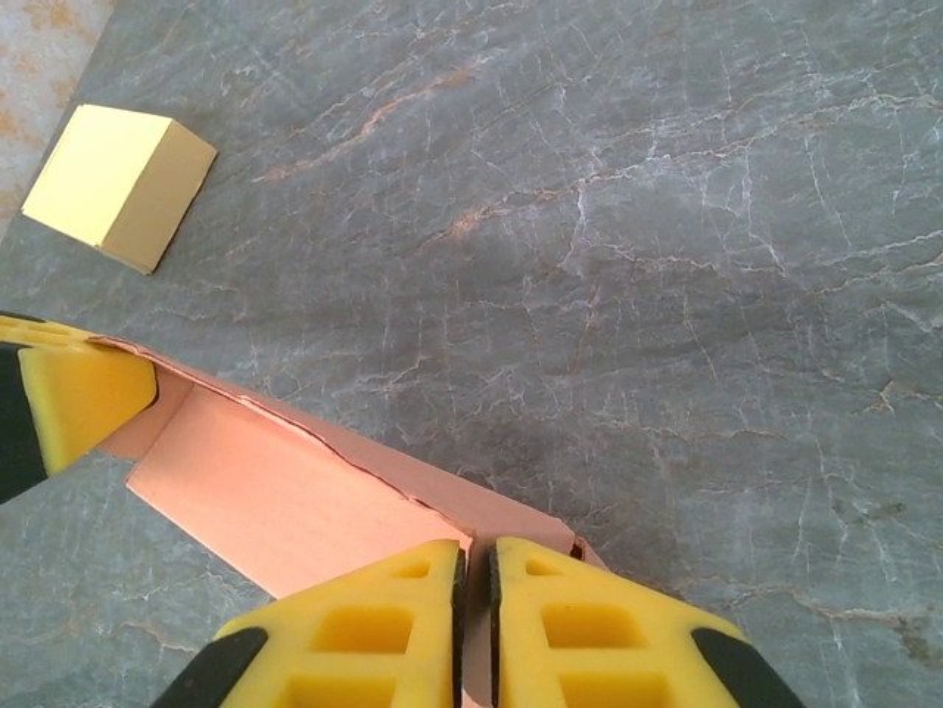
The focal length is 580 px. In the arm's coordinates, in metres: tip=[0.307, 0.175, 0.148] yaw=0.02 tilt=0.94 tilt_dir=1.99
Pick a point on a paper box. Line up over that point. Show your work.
Paper box: at (120, 180)
Where the gripper would land: (479, 566)
Gap right in the picture ≈ -0.322 m
Gap up in the picture ≈ 0.255 m
Picture right, in the arm's axes = (cos(yaw), sin(yaw)) = (cos(0.02), sin(0.02)) = (1.000, 0.020)
Picture up, in the arm's axes = (-sin(yaw), cos(yaw)) = (-0.020, 1.000)
Move = gap right × picture right + gap up × picture up = -0.322 × (1.000, 0.020) + 0.255 × (-0.020, 1.000) = (-0.327, 0.249) m
Goal = tip + move = (0.307, 0.175) + (-0.327, 0.249) = (-0.020, 0.424) m
Length of the move = √((-0.327)² + 0.249²) = 0.411 m
Lined up before the move (within 0.02 m)? 0.411 ≥ 0.02, so no
